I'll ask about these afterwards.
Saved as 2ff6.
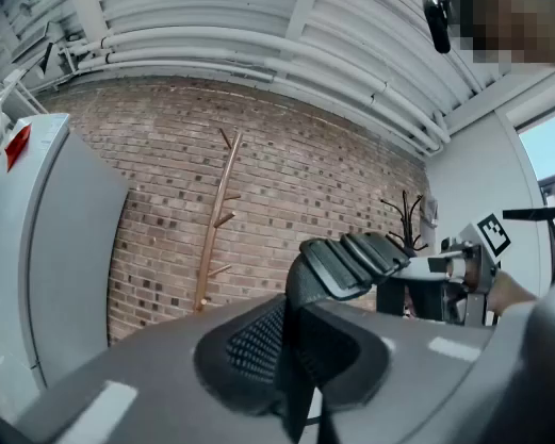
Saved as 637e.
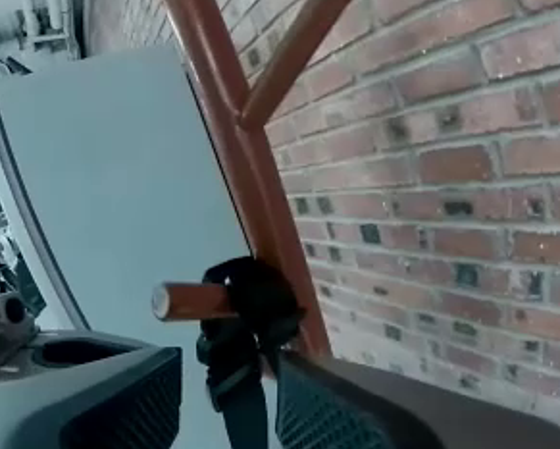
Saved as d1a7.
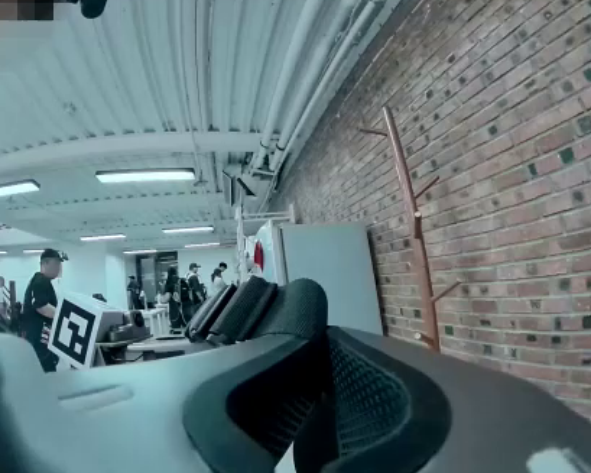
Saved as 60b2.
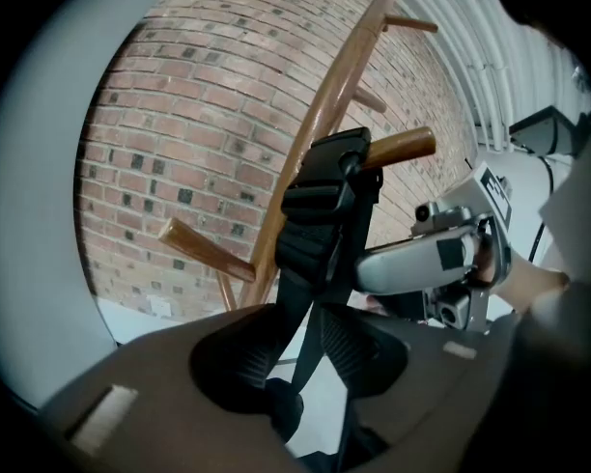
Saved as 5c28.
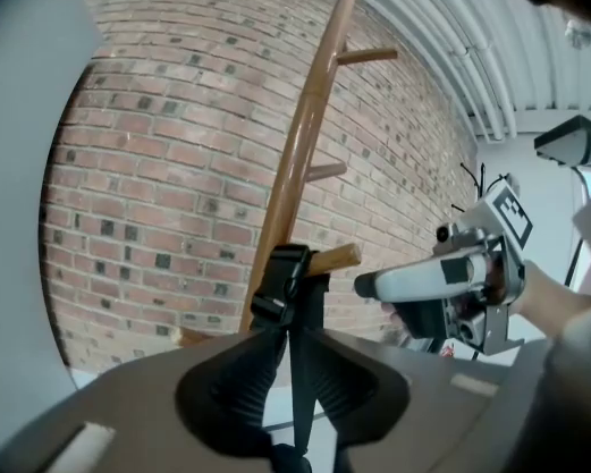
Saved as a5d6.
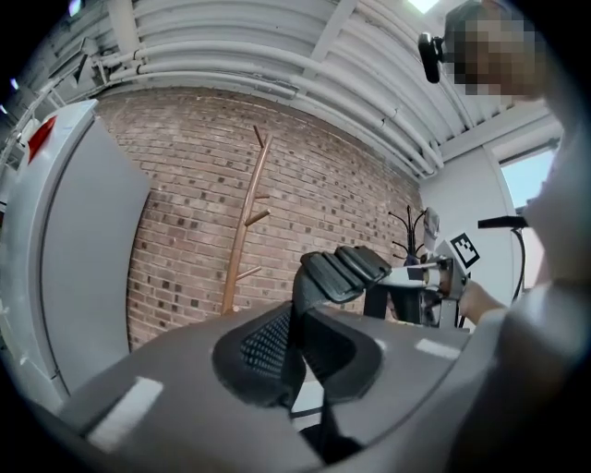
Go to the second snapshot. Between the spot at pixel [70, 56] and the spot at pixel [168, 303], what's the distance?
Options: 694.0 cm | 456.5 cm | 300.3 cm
300.3 cm
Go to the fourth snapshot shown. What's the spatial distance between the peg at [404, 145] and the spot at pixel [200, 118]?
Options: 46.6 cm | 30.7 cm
46.6 cm
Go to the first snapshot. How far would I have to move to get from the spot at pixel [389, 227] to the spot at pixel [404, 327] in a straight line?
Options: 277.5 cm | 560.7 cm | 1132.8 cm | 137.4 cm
137.4 cm
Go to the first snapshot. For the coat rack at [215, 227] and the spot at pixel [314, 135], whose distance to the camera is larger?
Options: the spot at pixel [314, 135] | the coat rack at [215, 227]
the spot at pixel [314, 135]
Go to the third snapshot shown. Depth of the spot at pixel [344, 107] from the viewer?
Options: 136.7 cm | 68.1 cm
136.7 cm
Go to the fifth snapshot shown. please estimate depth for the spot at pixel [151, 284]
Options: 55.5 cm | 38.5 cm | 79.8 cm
38.5 cm
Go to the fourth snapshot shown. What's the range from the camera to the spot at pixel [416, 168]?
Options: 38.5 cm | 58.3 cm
58.3 cm
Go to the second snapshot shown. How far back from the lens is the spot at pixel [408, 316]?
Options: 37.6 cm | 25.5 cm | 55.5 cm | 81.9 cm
55.5 cm
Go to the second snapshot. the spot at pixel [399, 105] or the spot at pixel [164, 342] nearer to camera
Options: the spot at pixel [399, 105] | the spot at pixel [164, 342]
the spot at pixel [399, 105]
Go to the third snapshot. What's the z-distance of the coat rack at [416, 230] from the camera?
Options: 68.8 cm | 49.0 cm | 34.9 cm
49.0 cm
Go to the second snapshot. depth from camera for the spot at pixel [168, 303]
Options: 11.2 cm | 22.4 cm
11.2 cm
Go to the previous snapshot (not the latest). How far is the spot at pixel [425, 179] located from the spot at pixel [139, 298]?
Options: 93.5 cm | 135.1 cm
135.1 cm
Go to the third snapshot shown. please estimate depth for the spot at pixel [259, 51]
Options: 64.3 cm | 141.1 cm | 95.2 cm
141.1 cm
